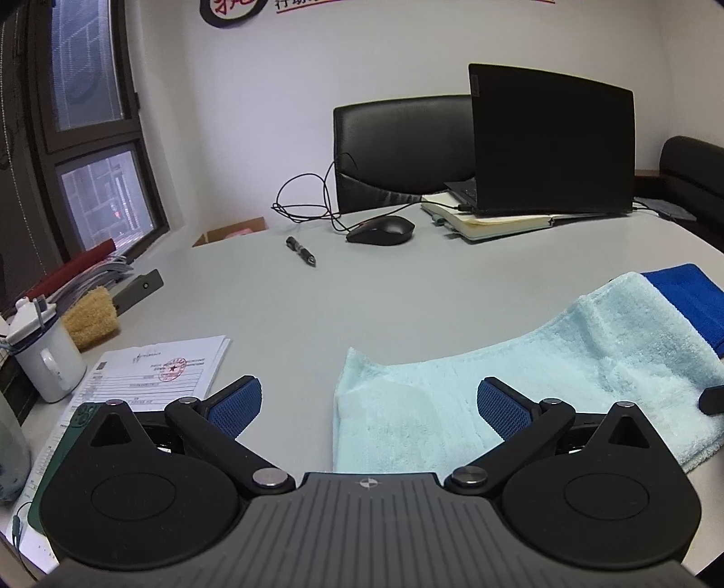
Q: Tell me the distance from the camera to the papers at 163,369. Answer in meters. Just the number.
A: 0.307
